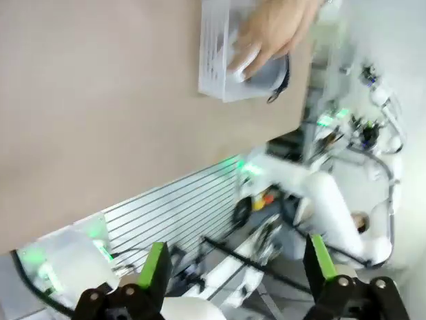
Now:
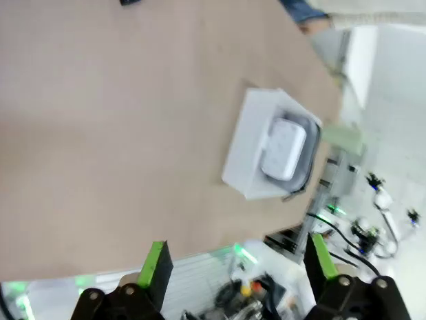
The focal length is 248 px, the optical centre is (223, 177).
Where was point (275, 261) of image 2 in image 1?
[280, 169]
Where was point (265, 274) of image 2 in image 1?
[275, 184]
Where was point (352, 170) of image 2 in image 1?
[344, 72]
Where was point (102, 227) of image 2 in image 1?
[91, 163]
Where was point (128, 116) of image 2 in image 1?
[86, 52]
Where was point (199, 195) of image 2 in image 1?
[179, 111]
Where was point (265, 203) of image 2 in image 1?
[254, 110]
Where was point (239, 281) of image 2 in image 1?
[251, 197]
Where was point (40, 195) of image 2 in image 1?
[25, 150]
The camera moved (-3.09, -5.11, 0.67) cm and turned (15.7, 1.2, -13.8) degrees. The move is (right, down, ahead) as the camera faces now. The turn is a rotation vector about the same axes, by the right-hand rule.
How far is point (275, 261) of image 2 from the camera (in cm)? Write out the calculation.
Same point in image 1: (280, 169)
Lens distortion: too large to triangulate
Depth by eye ~ 95.9 cm
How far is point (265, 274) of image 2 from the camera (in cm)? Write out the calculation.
Same point in image 1: (275, 184)
Lens distortion: too large to triangulate
Depth by eye ~ 97.0 cm
